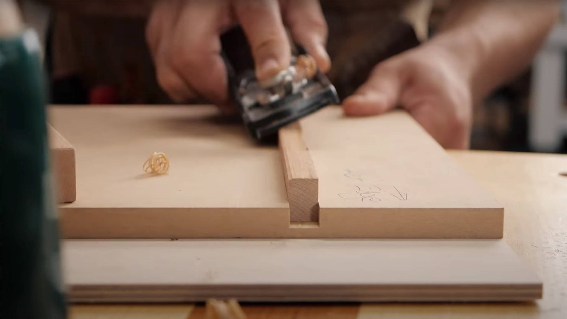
<question>Report the depth value at the wooden board near x=297, y=273.</question>
<answer>Approximately 562 millimeters.</answer>
<question>Which one is deeper in the image, the spot at pixel x=529, y=215 or the spot at pixel x=13, y=193?</question>
<answer>The spot at pixel x=529, y=215.</answer>
<question>How far does the spot at pixel x=79, y=240 lie from the point of view of this shot?</question>
<answer>Approximately 615 millimeters.</answer>
